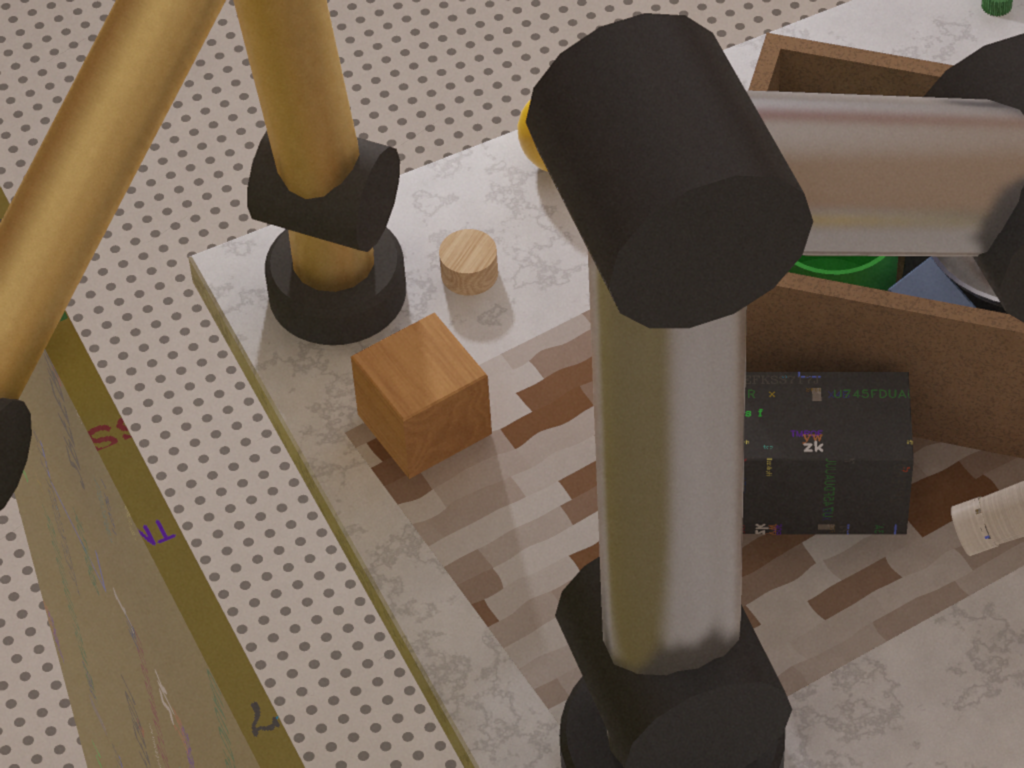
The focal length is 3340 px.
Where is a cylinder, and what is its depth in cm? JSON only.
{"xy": [468, 262], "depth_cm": 212.5}
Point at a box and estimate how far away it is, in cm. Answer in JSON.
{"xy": [827, 453], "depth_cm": 195.4}
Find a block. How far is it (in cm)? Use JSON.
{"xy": [422, 395], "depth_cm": 201.2}
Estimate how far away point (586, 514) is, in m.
2.028
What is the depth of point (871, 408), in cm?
197.3
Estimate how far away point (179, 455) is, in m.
2.852
